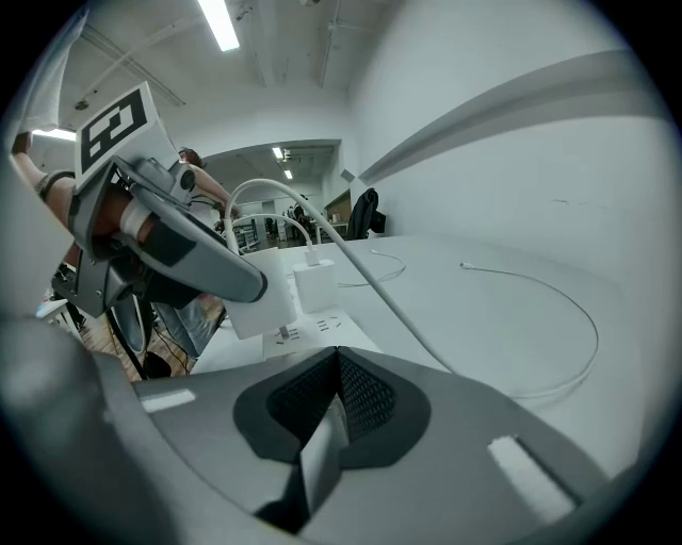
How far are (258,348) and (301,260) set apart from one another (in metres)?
0.430

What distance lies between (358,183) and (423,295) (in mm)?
2645

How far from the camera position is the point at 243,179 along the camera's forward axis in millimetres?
4387

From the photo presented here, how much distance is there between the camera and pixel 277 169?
14.681 feet

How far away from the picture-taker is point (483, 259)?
15.83 inches

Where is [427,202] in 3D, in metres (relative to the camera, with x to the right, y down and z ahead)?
(0.722, -0.559, 1.199)

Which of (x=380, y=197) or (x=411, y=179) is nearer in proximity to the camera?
(x=411, y=179)

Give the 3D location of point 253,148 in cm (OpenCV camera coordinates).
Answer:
(-141.7, -191.8, 198.8)

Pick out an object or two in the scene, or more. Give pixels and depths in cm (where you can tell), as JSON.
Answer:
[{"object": "charger", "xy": [260, 309]}, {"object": "strip", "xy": [309, 324], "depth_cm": 15.7}]

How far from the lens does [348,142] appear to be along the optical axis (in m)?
2.167

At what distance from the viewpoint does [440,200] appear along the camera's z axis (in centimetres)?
105.2

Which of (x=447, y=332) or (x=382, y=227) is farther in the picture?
(x=382, y=227)

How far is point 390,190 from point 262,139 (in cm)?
208.2

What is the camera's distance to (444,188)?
98.4 cm

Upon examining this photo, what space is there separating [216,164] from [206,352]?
20.091 ft

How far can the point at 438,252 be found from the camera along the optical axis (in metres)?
0.515

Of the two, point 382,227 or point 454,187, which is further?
point 382,227

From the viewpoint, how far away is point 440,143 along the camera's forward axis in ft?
2.896
